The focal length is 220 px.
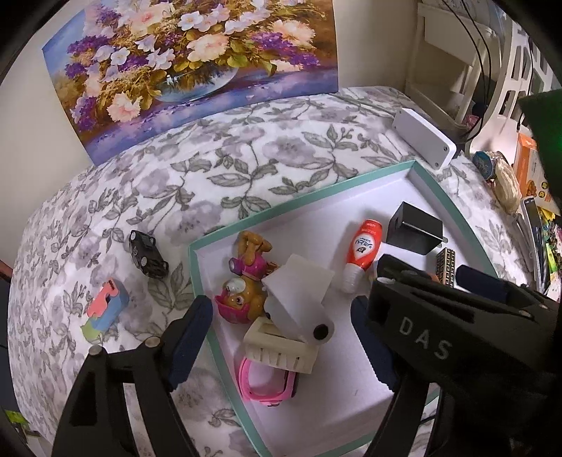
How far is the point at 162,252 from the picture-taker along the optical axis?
0.23 m

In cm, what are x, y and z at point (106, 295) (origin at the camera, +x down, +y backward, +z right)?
(6.6, -19.3, -21.1)

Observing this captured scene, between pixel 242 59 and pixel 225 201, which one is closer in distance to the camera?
pixel 225 201

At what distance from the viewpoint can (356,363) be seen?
16.2 cm

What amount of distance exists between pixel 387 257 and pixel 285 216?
12.0 centimetres

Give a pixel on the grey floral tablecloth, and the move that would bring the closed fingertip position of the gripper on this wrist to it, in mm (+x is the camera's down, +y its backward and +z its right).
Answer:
[245,168], offset (-134, -149, -47)

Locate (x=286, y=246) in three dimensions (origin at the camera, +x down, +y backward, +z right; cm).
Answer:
(0.5, -22.0, 0.7)

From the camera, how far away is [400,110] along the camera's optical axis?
10.56 inches

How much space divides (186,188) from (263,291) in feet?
0.64

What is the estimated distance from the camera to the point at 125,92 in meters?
0.27

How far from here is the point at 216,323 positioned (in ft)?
0.61

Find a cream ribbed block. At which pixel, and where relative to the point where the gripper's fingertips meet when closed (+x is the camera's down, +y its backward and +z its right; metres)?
(281, 347), offset (0.036, -0.002, 0.001)

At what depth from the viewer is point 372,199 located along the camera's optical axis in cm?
23.7

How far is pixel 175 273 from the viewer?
0.22 m

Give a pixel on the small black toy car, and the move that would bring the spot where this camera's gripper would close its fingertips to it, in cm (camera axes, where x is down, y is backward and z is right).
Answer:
(145, 253), offset (-2.1, -7.9, -15.1)

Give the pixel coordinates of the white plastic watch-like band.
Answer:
(299, 299)

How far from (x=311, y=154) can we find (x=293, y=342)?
0.24 meters

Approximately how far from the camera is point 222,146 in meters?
0.31

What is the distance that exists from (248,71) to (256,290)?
1.273 ft

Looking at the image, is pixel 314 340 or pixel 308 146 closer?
pixel 314 340

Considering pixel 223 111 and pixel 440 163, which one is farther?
pixel 223 111
